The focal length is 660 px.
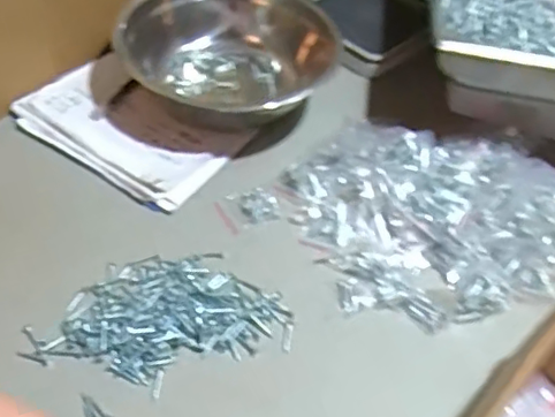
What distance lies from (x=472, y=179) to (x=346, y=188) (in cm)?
12.9

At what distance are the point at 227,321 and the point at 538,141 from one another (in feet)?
1.536

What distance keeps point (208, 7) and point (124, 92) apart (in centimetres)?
16.3

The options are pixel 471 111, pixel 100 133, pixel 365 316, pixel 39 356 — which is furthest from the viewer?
pixel 471 111

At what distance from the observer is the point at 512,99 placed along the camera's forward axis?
77.9 centimetres

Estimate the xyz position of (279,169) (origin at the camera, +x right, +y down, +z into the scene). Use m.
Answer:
(0.001, -0.042, 0.723)

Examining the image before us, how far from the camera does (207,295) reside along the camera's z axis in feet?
1.932

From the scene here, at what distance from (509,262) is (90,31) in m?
0.590

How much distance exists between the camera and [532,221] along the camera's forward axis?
0.676m

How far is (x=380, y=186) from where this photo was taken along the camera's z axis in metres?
0.680

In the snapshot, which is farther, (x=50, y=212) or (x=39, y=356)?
(x=50, y=212)

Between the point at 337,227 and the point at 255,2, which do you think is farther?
the point at 255,2

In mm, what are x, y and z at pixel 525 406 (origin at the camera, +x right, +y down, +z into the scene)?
(196, 157, 537)

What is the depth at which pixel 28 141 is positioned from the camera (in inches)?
27.13

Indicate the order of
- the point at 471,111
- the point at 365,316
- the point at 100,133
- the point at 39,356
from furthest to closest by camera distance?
the point at 471,111
the point at 100,133
the point at 365,316
the point at 39,356

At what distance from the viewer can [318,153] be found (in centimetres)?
72.3

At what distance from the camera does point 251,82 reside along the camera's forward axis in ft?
2.659

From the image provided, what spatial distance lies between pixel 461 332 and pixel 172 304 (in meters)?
0.261

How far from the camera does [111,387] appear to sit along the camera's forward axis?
528mm

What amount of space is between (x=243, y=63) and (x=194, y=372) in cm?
43.0

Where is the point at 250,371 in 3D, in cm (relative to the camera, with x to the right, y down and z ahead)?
(-2.3, 13.8, 55.9)

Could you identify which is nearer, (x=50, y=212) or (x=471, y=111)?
(x=50, y=212)

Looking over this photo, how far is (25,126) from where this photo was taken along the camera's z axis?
0.700m
